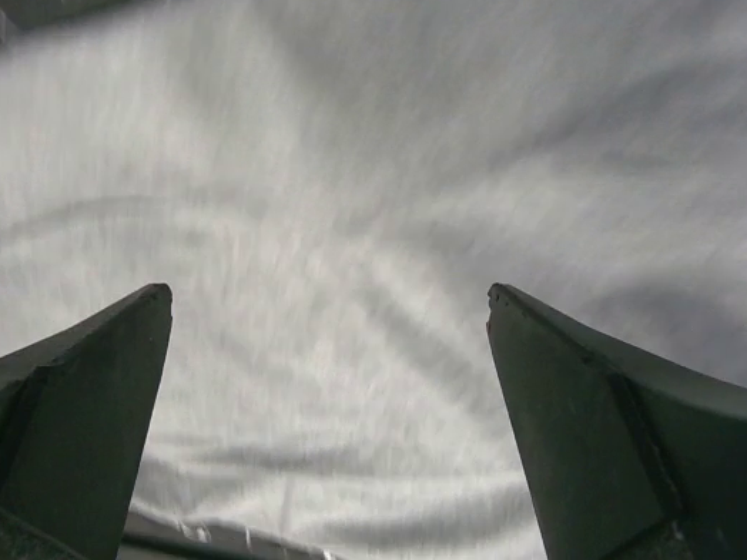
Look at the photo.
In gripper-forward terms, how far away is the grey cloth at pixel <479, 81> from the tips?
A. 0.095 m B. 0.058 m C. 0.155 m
B. 0.058 m
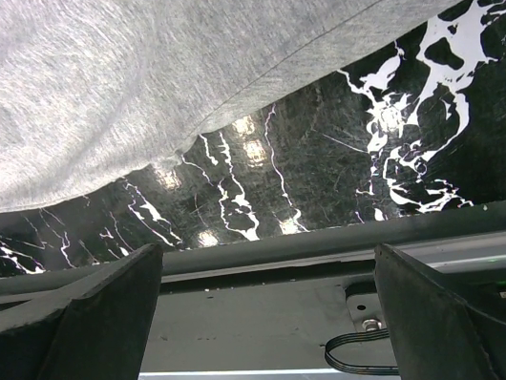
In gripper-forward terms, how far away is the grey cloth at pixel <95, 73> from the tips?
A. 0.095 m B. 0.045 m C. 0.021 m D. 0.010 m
A. 0.095 m
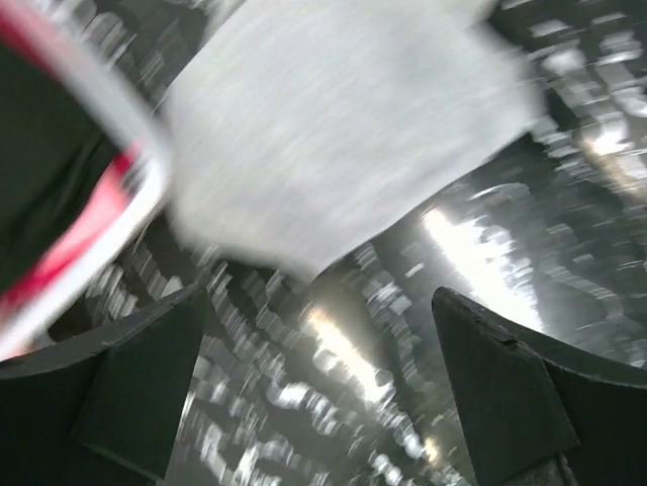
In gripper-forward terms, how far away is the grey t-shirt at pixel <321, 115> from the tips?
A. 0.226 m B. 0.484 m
A. 0.226 m
